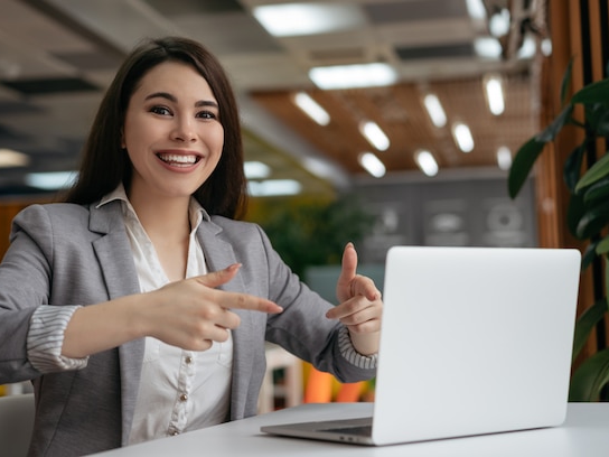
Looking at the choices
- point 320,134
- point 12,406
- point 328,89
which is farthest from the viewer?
point 320,134

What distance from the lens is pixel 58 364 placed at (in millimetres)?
1272

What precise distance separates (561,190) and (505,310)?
1805mm

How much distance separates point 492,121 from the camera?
11.9m

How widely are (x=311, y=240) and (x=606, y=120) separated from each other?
907 cm

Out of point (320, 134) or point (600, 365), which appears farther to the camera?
point (320, 134)

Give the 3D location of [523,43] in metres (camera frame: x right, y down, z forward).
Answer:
(1.37, -1.16, 5.44)

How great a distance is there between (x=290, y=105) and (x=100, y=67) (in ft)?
10.6

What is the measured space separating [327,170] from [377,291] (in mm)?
13280

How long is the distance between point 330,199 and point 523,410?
12788 millimetres

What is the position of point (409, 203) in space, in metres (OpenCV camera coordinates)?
(2.10, -0.51, 17.41)

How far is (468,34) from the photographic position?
7.52m

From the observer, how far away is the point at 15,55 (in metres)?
7.24

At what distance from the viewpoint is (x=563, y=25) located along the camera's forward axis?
3.01m

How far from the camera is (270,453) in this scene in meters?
1.14

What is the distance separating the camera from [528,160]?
2.46 metres

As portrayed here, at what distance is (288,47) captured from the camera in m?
7.64

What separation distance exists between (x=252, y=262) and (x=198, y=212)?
0.17 metres

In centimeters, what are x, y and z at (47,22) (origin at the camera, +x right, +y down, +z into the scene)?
(-192, -153, 640)

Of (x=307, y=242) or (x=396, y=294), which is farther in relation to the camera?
(x=307, y=242)

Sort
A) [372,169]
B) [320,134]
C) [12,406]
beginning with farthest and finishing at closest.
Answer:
1. [372,169]
2. [320,134]
3. [12,406]

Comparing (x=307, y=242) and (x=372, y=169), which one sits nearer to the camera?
(x=307, y=242)

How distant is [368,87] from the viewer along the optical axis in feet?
31.1
